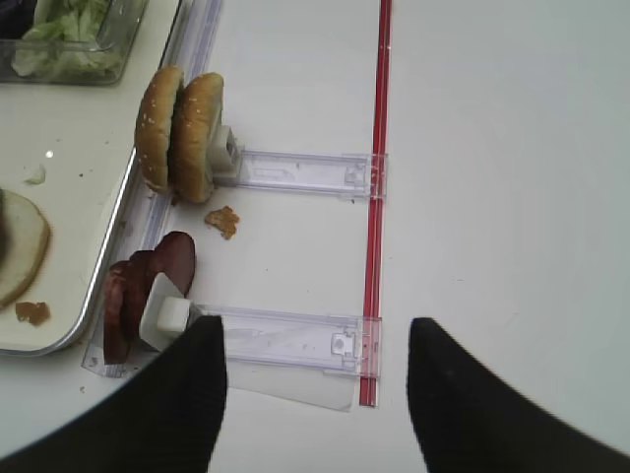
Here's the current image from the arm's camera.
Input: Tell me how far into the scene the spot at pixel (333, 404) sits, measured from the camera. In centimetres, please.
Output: 30.1 cm
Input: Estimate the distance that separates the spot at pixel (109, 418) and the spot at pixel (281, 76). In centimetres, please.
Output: 38.2 cm
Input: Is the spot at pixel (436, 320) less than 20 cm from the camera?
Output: no
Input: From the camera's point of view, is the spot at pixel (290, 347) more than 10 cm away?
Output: yes
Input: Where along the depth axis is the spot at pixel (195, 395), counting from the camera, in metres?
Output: 0.095 m
